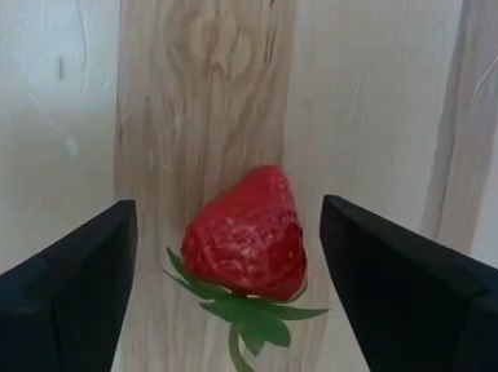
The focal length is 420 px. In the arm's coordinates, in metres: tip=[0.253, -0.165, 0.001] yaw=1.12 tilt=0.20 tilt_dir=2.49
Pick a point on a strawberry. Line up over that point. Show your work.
Strawberry: at (247, 235)
Going straight down, the gripper lands at: (226, 217)
Offset right in the image ≈ 0.002 m
Offset up in the image ≈ 0.001 m
Image right, in the arm's axes = (cos(yaw), sin(yaw)) = (cos(1.12), sin(1.12)) = (0.436, 0.900)
Image up, in the arm's axes = (-sin(yaw), cos(yaw)) = (-0.900, 0.436)
Move = offset right × image right + offset up × image up = 0.002 × (0.436, 0.900) + 0.001 × (-0.900, 0.436) = (0.000, 0.002) m
Target = tip + move = (0.253, -0.165) + (0.000, 0.002) = (0.253, -0.163) m
Distance to move = √(0.000² + 0.002²) = 0.002 m
Already lined up (within 0.02 m)? 0.002 < 0.02, so yes
